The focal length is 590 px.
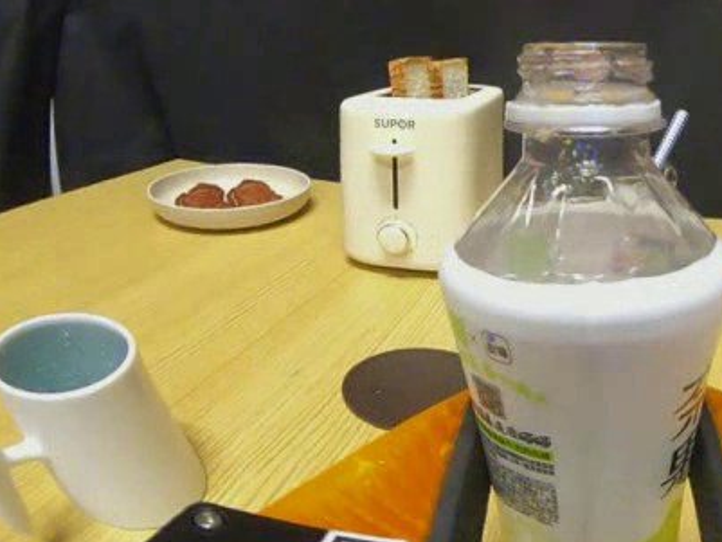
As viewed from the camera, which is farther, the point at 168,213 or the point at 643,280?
the point at 168,213

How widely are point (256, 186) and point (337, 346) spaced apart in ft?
1.028

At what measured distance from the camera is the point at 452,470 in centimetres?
11.9

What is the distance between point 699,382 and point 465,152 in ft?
1.258

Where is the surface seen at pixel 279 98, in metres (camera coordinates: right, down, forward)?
(-0.128, -0.272, 0.822)

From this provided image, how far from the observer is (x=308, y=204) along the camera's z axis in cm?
63.8

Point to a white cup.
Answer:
(81, 420)

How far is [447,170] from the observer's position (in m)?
0.451

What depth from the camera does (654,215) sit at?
0.301 ft

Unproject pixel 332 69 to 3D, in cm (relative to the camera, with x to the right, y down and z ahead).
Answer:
(-5.1, -30.1, 75.6)

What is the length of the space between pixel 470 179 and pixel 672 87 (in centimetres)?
30.1

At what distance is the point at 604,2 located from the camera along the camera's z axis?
548 mm

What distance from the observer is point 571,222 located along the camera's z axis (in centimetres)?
9.4

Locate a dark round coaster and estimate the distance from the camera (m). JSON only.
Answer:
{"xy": [398, 382], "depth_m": 0.339}

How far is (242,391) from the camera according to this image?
13.58 inches

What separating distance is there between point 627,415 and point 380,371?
259mm

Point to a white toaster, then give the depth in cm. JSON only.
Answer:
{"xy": [416, 173], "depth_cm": 45.0}

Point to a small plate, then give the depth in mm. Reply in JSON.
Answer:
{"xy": [229, 195], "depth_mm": 631}

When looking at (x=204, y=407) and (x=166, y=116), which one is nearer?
(x=204, y=407)

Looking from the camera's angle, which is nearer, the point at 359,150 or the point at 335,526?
the point at 335,526

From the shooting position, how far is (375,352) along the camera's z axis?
1.230ft

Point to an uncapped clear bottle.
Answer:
(587,380)
